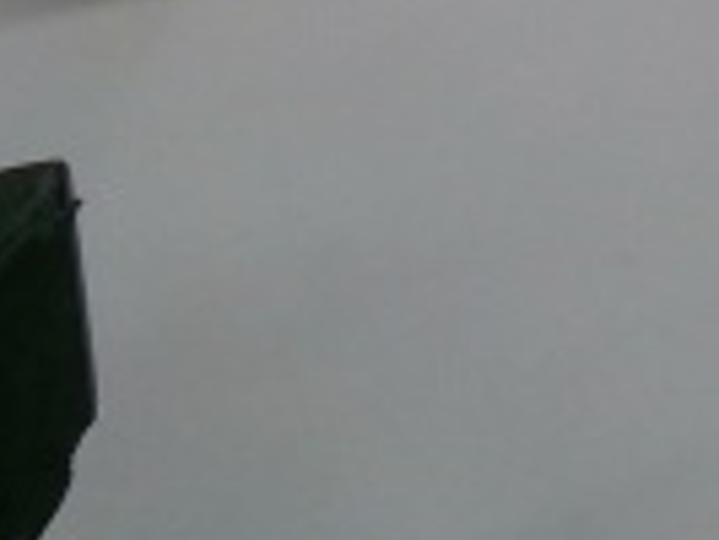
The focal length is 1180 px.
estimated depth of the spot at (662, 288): 222 millimetres
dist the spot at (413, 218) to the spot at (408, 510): 64 millimetres
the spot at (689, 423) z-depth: 201 millimetres
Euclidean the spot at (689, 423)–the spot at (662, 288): 31 millimetres
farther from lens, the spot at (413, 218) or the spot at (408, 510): the spot at (413, 218)
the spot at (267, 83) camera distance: 259 millimetres
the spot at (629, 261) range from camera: 227 millimetres
